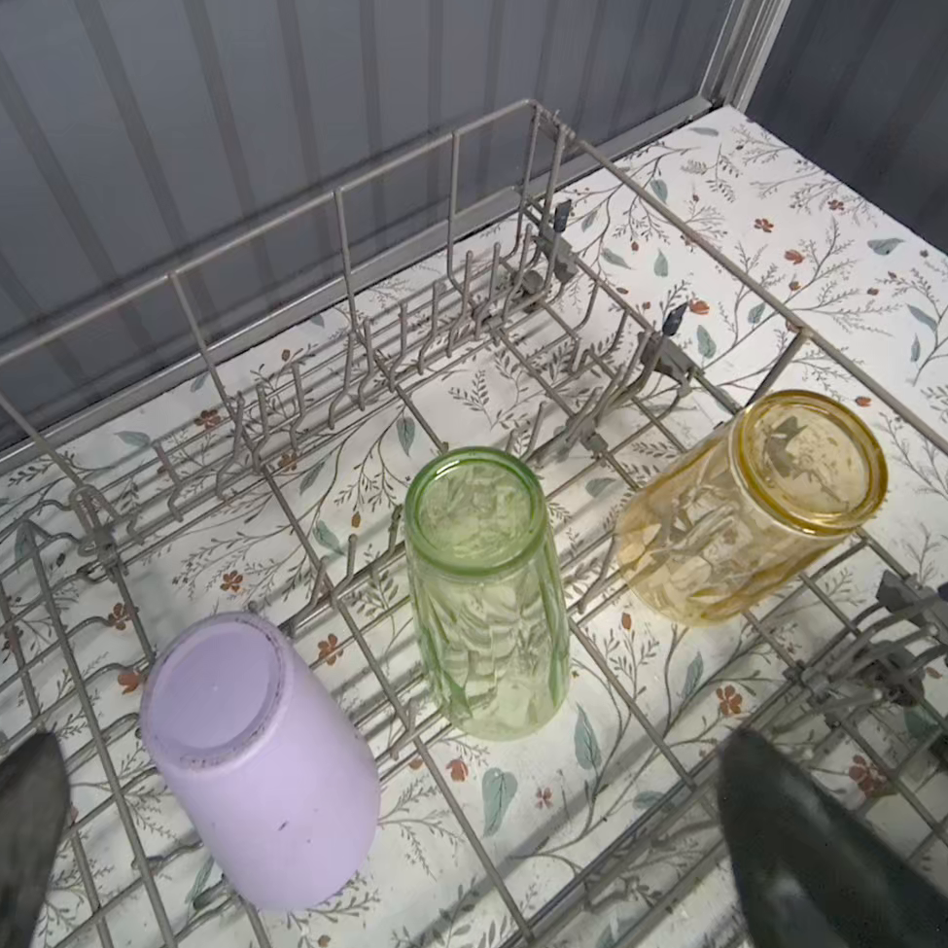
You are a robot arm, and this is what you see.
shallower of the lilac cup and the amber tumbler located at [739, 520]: The lilac cup
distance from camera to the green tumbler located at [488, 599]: 26.4 cm
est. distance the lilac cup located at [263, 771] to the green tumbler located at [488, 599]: 10.3 cm
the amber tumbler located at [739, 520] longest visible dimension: 14.1 cm
